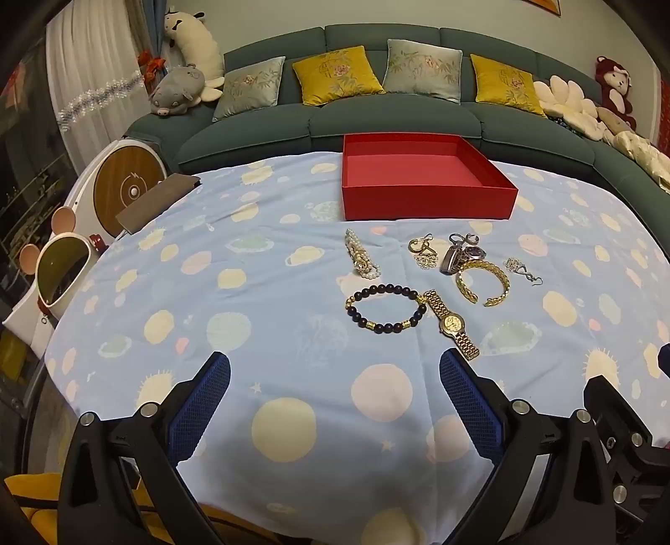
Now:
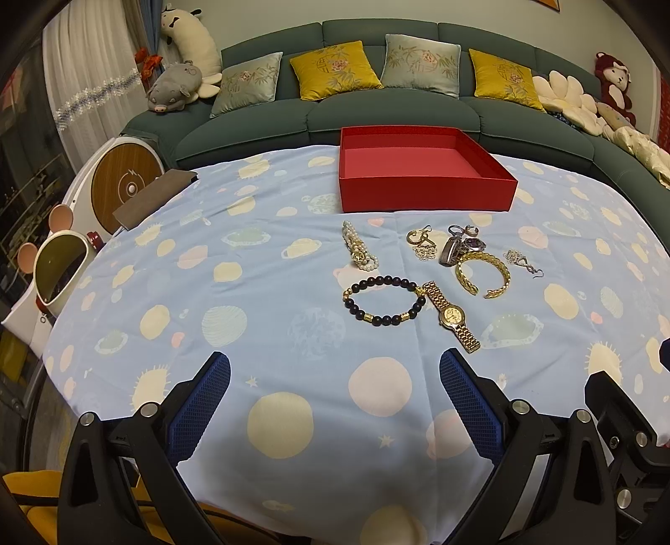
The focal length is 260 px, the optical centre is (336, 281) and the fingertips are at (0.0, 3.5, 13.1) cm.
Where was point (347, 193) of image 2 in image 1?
[350, 201]
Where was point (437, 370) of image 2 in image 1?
[437, 374]
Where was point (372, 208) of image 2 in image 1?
[374, 216]
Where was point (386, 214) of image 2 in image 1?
[388, 222]
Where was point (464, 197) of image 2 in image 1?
[465, 206]
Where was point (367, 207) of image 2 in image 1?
[369, 215]
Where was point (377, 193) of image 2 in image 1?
[380, 202]
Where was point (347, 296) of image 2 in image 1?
[350, 304]
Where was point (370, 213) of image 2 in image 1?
[372, 221]
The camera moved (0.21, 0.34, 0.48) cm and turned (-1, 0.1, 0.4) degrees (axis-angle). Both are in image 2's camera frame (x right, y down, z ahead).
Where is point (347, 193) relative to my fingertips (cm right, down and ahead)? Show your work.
Match in image 1: (350, 201)
Lens distortion: small
Corrected for the turn = (350, 201) rotated by (1, -0.1, -0.4) degrees = (349, 196)
Shift in y = 196 − 193 = 3 px, too small to triangulate
Estimated depth ≈ 29.7 cm
Right of the camera ≈ 1.3 cm
Down from the camera ≈ -10.6 cm
Offset = (right, down, depth) − fingertips = (1.3, -10.6, 29.7) − (0.0, 3.5, 13.1) = (1.3, -14.1, 16.6) cm
Between the fingers? no
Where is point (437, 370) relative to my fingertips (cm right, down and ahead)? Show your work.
Match in image 1: (437, 374)
Lens distortion: too large to triangulate
Estimated depth ≈ 18.0 cm
Right of the camera ≈ 7.7 cm
Down from the camera ≈ 6.8 cm
Offset = (right, down, depth) − fingertips = (7.7, 6.8, 18.0) − (0.0, 3.5, 13.1) = (7.7, 3.3, 4.9) cm
Between the fingers? no
